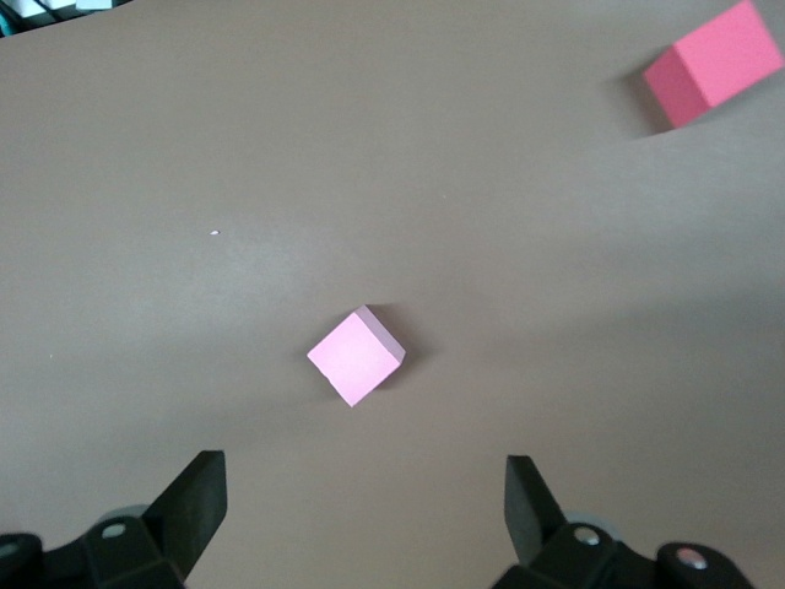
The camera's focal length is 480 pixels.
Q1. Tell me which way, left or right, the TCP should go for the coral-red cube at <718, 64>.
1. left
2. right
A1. 2.

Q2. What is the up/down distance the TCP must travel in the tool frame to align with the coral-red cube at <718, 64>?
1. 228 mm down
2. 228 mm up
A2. 2.

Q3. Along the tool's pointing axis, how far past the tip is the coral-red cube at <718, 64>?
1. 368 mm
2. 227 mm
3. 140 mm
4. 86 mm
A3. 2.

